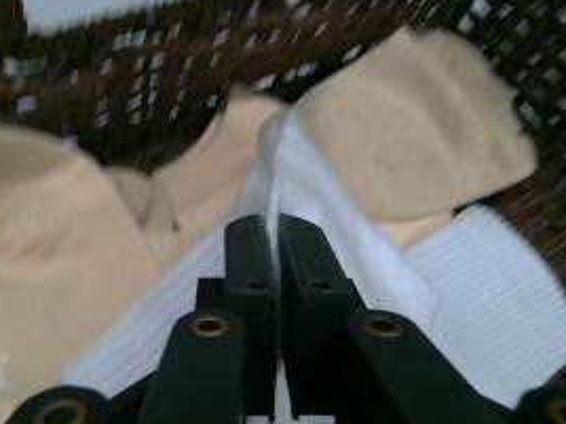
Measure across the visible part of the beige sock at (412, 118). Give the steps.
Real size ≈ 7.9 cm
Endpoints: (369, 53), (467, 201)
Size in the image = sqrt((467 - 369)^2 + (201 - 53)^2) = 178 px
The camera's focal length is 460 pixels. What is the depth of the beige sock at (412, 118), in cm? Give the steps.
Depth = focal length * real size / size in the image = 460 * 7.9 / 178 = 20.4 cm
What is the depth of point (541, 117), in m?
0.229
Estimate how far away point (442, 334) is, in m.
0.167
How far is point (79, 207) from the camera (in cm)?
15.8
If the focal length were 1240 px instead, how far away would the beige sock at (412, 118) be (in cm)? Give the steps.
Depth = focal length * real size / size in the image = 1240 * 7.9 / 178 = 55.0 cm
